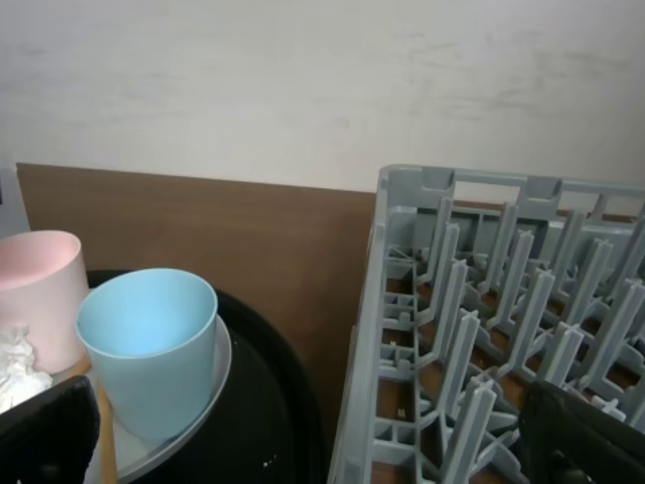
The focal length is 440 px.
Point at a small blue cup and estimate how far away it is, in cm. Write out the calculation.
Position in the image: (147, 321)
Opposite edges: (138, 436), (150, 269)
Apparent size = sqrt((150 - 138)^2 + (436 - 269)^2) = 167 px
Real size: about 9.8 cm
Distance = focal length * real size / apparent size = 440 * 9.8 / 167 = 25.8 cm
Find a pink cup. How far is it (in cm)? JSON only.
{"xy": [0, 277], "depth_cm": 30.3}
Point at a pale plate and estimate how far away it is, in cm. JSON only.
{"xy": [140, 452], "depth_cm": 25.6}
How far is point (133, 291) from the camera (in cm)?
26.9
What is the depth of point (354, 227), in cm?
53.3
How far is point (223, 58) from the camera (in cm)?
57.5
